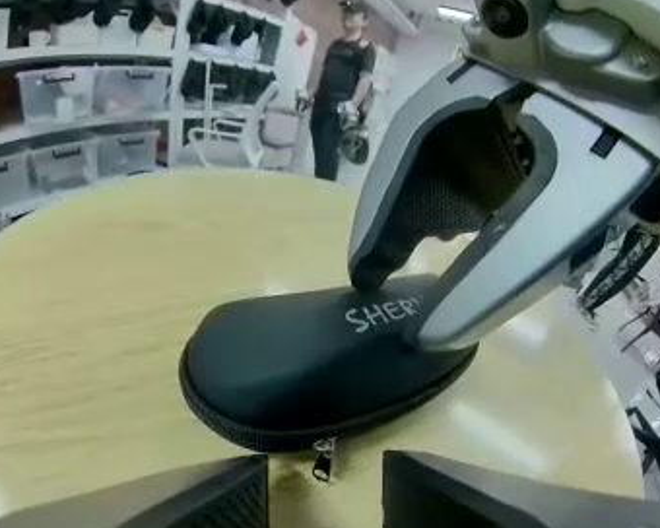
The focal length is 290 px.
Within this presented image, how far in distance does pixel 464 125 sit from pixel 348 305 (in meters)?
0.10

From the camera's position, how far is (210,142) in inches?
67.88

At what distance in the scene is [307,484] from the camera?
10.3 centimetres

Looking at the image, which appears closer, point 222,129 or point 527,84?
point 527,84

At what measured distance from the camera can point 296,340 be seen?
0.11m

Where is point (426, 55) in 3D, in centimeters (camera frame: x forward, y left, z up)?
(490.3, -175.3, 394.6)

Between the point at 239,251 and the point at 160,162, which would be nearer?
the point at 239,251

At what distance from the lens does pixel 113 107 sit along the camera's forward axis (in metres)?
1.53

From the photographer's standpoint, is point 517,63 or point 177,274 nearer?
point 517,63

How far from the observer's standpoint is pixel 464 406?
0.16 metres

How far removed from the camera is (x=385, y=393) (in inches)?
4.38

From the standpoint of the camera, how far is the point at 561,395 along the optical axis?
189 mm

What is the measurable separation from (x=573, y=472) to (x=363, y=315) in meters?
0.18

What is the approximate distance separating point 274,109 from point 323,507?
10.613 feet

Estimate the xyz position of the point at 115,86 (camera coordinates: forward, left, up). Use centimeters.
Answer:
(145.5, 127.7, 112.1)

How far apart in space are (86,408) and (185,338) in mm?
65

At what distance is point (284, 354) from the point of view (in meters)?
0.10

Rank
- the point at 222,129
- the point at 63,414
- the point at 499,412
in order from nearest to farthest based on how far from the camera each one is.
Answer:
the point at 63,414 → the point at 499,412 → the point at 222,129

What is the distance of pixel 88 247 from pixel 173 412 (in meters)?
0.18

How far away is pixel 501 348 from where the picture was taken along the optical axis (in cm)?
22.0

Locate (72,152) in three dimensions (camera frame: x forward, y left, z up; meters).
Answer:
(1.471, 1.584, 0.753)

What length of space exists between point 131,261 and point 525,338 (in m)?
0.35

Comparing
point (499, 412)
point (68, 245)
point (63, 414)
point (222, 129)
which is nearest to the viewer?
point (63, 414)
